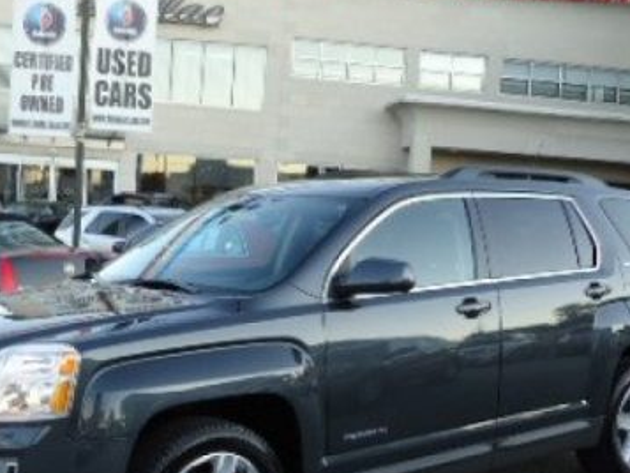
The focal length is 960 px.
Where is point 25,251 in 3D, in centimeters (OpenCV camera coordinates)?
(-289, 16, 956)

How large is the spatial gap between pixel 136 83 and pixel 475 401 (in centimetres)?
909

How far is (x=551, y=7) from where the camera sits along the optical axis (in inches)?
1393

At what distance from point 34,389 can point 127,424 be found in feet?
1.20

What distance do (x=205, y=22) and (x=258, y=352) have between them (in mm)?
30168

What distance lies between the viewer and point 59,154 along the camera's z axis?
32485 mm

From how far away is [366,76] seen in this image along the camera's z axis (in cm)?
3431

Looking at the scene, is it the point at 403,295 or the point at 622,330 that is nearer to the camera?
the point at 403,295

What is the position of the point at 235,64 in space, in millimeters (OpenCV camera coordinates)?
(-2749, -5866, 33681)

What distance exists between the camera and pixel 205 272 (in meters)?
4.55

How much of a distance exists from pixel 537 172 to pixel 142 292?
2.73 metres

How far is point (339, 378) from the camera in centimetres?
411

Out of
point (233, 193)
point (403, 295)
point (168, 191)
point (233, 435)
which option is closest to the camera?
point (233, 435)

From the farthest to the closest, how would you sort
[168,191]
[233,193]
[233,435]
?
1. [168,191]
2. [233,193]
3. [233,435]

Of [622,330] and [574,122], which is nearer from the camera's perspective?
[622,330]

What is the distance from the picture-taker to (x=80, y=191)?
42.3 ft

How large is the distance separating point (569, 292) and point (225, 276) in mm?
1945

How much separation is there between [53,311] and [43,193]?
29.3 m

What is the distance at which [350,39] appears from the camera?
112ft

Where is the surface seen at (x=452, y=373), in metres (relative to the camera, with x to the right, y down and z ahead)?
(0.65, 0.65, 4.54)

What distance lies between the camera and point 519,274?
5.03 m

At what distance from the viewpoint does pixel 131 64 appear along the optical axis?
41.7 ft

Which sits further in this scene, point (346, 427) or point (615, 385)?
point (615, 385)
